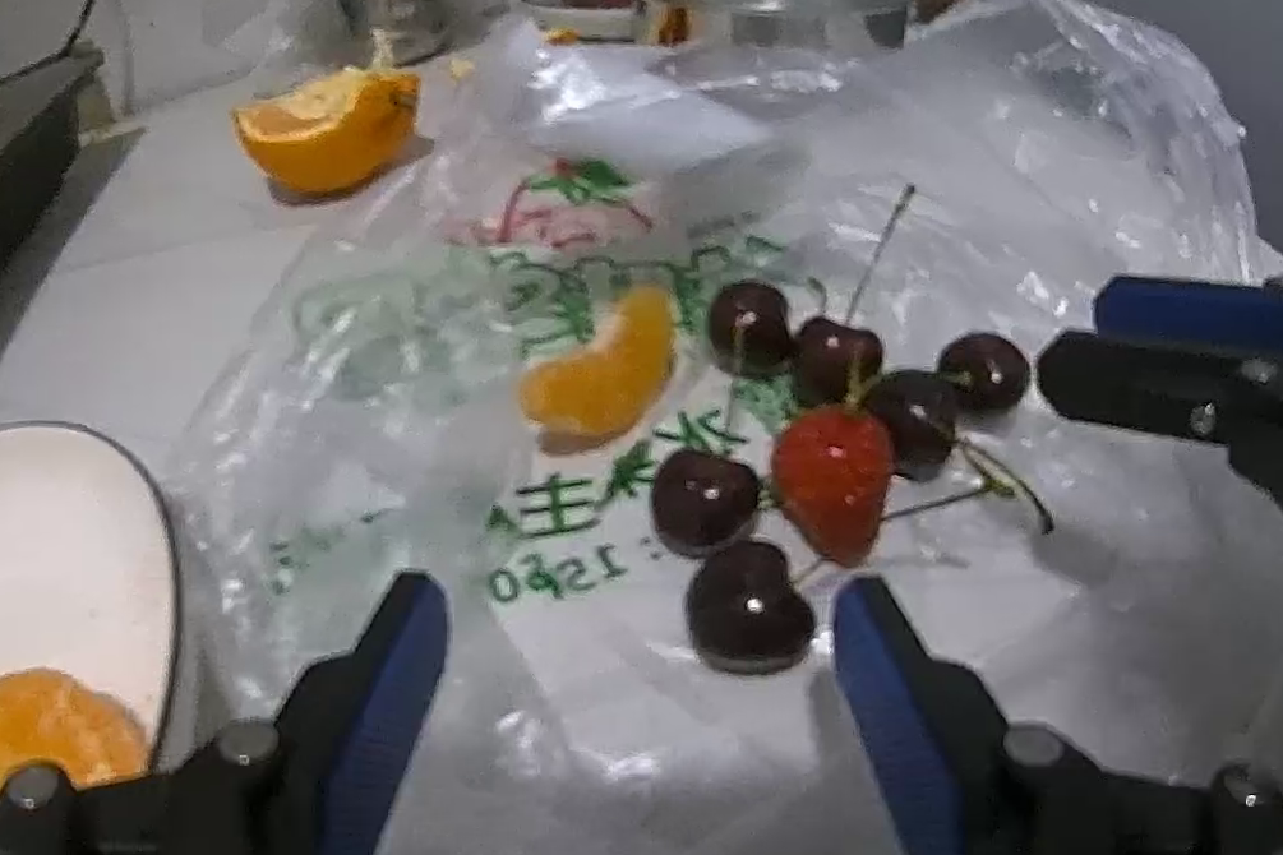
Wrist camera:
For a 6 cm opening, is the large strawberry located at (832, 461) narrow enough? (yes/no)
Yes.
